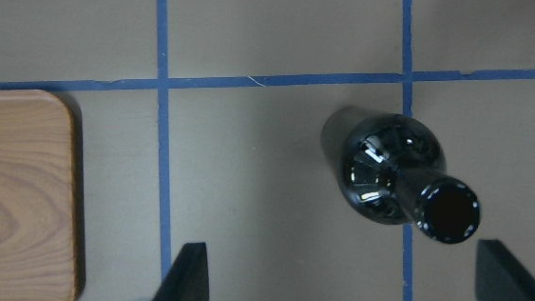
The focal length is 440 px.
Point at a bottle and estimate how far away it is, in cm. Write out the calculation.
Pixel: (388, 161)
Endpoints: (354, 208), (441, 148)
Size in the image = √((441 - 354)² + (208 - 148)²) = 106 px
Actual size ≈ 6.9 cm
Depth = focal length × actual size / size in the image = 440 × 6.9 / 106 = 28.6 cm
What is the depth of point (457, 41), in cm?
45.1
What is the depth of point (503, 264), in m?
0.124
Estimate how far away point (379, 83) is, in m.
0.447
